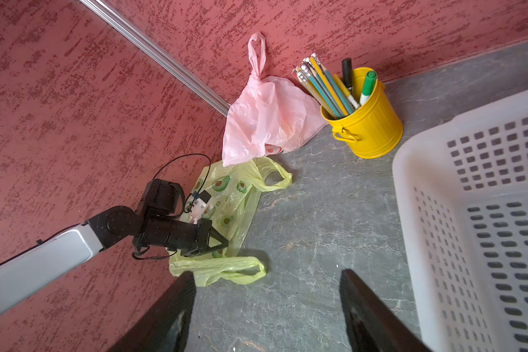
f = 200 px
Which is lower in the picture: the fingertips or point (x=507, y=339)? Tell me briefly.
In the picture, point (x=507, y=339) appears lower than the fingertips.
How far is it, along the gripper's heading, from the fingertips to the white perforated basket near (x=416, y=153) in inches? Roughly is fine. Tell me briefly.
6 in more.
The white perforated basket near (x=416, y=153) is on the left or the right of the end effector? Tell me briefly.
The white perforated basket near (x=416, y=153)? right.
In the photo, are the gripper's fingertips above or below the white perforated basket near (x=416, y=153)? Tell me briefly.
In the photo, the gripper's fingertips are below the white perforated basket near (x=416, y=153).
